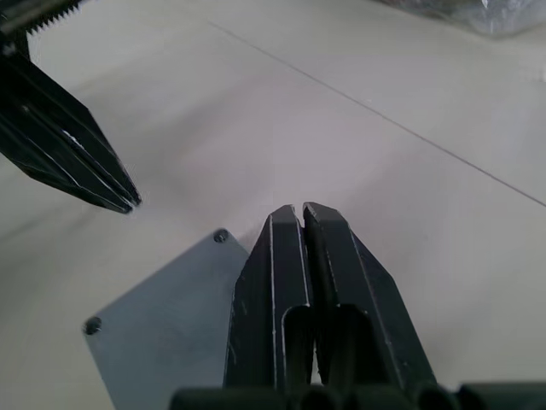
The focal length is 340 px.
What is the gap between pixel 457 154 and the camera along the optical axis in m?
0.243

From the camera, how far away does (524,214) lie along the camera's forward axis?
206 millimetres

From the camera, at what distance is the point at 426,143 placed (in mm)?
254

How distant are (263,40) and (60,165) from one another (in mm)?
324

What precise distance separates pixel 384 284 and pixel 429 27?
0.387 m

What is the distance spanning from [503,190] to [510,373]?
0.380 feet

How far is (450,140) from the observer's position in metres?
0.253

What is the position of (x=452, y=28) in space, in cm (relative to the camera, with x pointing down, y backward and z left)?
(-18.5, -35.1, -19.2)

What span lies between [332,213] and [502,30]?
37.8 centimetres

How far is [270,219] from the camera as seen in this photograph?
82mm

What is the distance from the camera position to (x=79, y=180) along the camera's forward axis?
0.412 ft

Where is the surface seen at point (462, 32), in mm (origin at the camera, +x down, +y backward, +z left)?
(-178, -343, -199)

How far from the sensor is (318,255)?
6.9 cm

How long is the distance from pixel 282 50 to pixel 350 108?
127mm

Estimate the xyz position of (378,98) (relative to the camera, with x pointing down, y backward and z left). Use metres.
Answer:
(-0.092, -0.295, -0.094)

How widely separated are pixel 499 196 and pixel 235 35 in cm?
33.7

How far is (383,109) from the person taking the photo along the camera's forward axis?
0.285 m

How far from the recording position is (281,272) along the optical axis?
63mm
